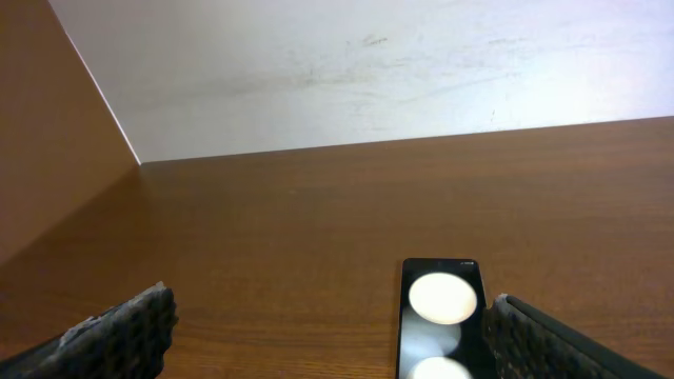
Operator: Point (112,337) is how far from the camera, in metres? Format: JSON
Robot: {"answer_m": 0.071}
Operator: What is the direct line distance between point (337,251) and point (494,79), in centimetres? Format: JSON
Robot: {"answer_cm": 38.2}
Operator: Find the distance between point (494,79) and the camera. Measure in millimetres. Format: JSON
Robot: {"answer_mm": 539}
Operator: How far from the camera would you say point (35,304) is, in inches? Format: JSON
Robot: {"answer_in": 15.1}
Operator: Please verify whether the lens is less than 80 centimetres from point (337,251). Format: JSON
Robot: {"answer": true}
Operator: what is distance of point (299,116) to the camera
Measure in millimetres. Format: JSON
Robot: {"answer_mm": 623}
